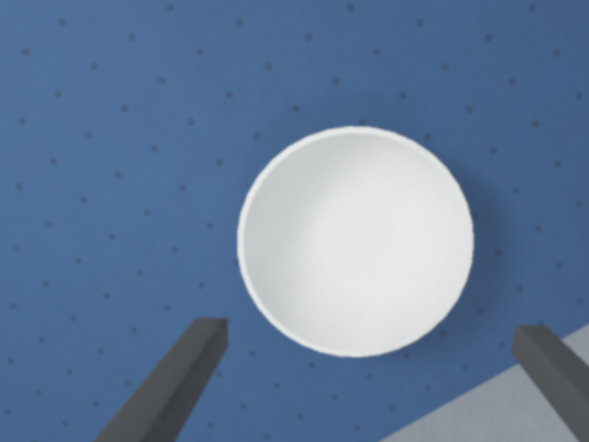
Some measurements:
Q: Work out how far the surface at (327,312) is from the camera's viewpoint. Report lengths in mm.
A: ~277 mm
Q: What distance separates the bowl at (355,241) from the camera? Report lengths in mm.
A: ~283 mm
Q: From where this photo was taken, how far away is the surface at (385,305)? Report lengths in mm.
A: ~274 mm
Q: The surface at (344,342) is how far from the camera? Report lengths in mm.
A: ~260 mm
